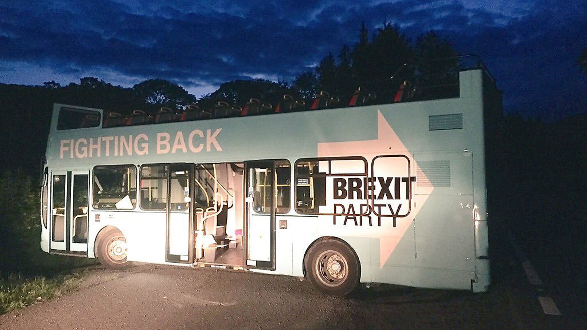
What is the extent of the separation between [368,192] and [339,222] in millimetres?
693

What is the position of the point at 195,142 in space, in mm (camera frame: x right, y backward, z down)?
(-1906, -9125, -430)

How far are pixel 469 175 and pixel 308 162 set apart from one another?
2.57 metres

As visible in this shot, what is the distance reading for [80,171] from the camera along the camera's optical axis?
10.6m

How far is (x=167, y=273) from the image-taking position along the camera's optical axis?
9.71 metres

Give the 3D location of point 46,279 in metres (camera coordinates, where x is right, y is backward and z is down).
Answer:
(-4.66, -8.88, 2.15)

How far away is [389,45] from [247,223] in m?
15.6

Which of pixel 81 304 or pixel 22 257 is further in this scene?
pixel 22 257

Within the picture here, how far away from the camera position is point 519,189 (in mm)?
36156

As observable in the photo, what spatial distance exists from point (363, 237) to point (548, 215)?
66.6 ft

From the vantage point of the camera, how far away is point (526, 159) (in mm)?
35906

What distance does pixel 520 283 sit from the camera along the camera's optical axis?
8.95 m

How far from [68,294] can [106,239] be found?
7.87 feet

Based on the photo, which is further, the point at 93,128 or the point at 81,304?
the point at 93,128

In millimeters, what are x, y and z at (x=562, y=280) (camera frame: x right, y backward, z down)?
(5244, -9180, 2245)

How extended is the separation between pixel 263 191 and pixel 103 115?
4639 mm

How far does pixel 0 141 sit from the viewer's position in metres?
25.9

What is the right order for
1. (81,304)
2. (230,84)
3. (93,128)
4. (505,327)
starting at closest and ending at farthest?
(505,327)
(81,304)
(93,128)
(230,84)

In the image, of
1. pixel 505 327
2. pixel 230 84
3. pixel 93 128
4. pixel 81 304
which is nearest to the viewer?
pixel 505 327

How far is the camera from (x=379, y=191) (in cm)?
732

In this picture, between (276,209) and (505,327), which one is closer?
(505,327)

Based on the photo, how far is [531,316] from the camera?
668 cm

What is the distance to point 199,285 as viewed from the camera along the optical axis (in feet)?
28.3
